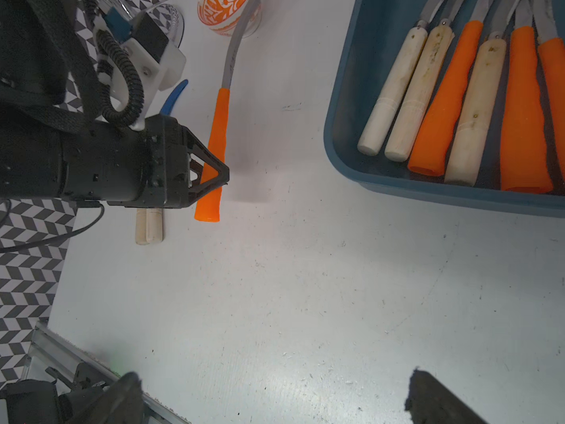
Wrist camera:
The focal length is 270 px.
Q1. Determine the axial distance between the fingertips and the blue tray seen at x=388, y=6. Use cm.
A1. Around 31.1 centimetres.

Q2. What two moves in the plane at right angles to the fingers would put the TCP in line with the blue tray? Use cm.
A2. Right 14.8 centimetres / up 16.2 centimetres.

